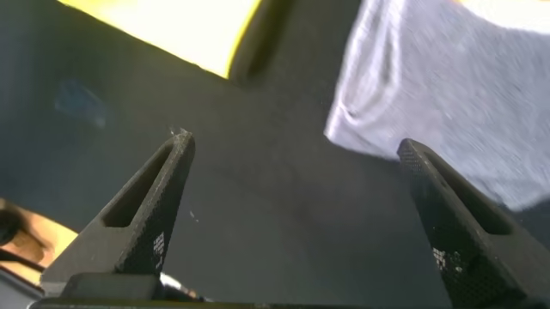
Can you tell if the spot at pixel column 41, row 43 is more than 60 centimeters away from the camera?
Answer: No
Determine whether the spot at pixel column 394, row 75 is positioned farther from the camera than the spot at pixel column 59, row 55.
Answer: No
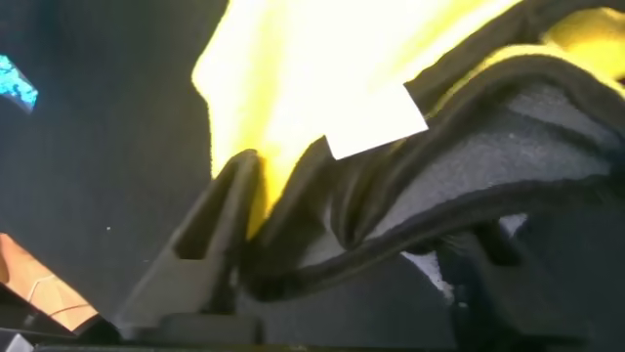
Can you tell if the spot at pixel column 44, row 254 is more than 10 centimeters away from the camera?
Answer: Yes
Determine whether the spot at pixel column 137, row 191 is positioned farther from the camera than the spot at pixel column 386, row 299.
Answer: Yes
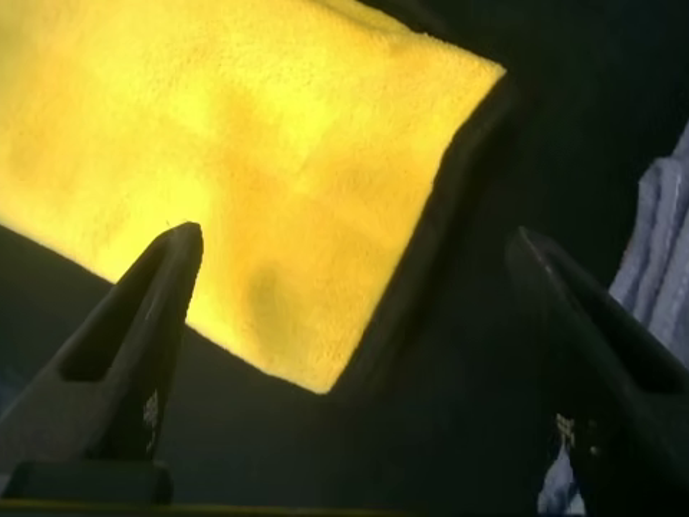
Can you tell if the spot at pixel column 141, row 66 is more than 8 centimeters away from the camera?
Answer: Yes
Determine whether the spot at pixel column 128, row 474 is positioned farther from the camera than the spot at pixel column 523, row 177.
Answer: No
